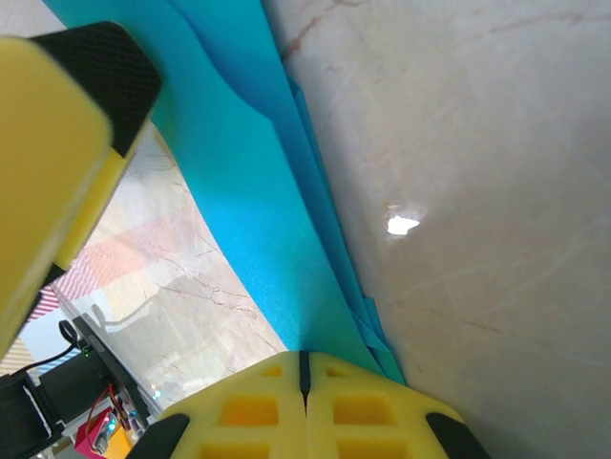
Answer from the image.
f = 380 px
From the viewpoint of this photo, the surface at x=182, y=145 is 88 mm away.
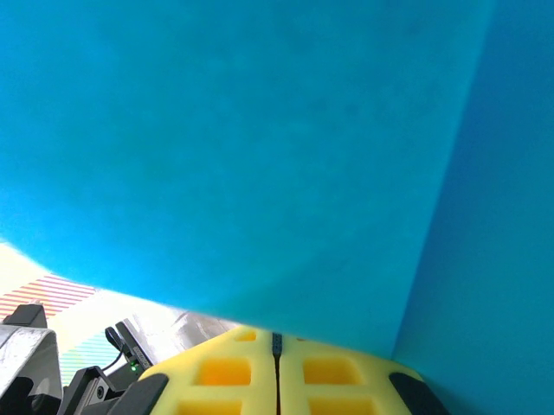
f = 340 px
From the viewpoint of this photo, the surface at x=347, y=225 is 53 mm away.
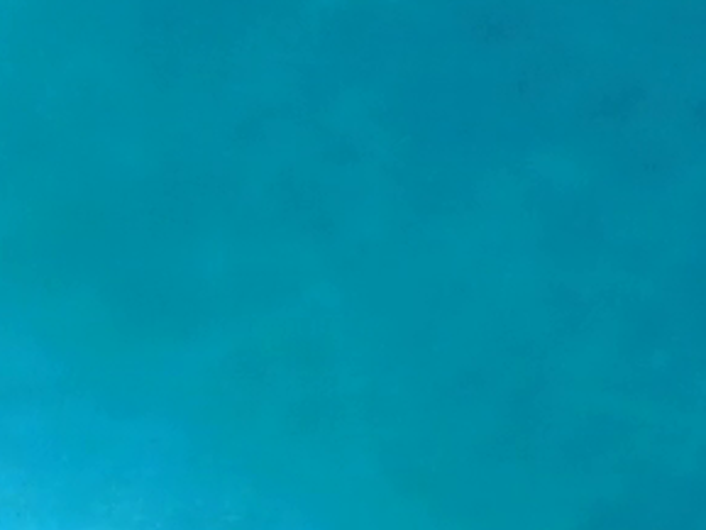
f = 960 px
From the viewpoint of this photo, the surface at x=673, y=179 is 48 mm away.
